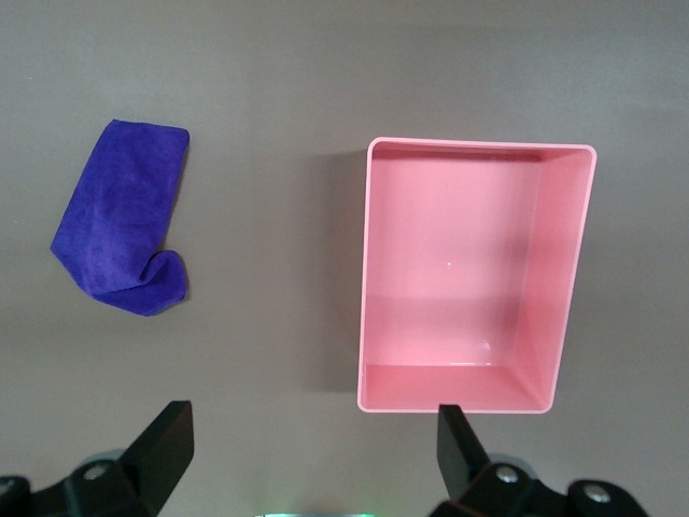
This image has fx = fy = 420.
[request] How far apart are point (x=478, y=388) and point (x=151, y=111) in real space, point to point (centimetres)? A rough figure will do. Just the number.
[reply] 55
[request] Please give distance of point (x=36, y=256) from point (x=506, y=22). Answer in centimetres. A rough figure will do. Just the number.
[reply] 67
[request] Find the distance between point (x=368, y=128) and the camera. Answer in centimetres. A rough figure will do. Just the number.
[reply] 52
